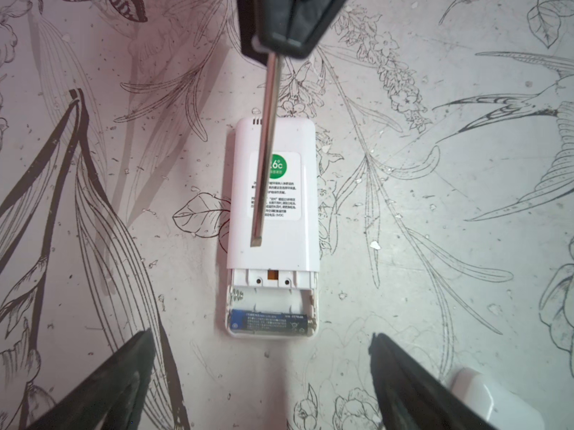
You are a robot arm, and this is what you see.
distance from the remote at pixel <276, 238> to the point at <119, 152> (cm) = 12.8
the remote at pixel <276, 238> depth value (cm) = 14.0
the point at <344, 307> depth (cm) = 15.2
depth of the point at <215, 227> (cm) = 15.6
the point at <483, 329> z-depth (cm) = 15.7
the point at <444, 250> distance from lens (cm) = 16.6
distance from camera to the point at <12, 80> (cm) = 16.7
